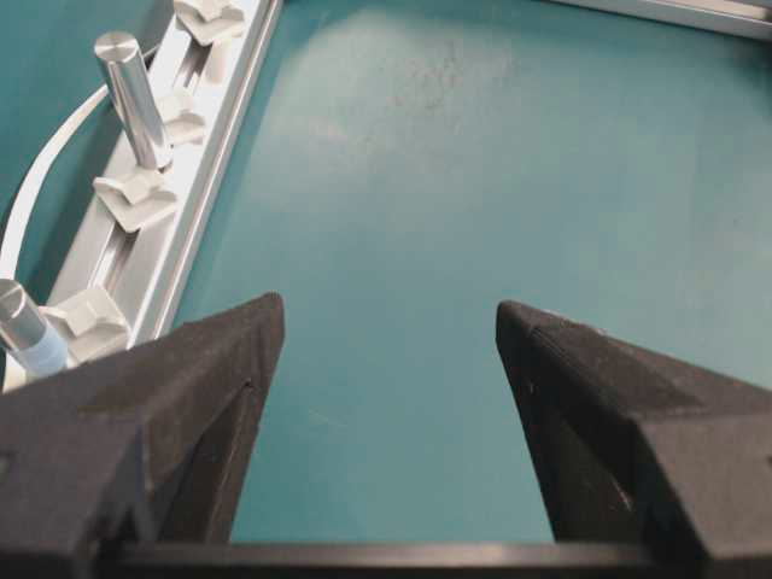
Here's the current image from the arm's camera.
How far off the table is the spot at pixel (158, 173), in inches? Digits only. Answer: 1.3
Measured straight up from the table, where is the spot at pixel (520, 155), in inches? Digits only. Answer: 0.0
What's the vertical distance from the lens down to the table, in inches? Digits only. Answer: 9.5
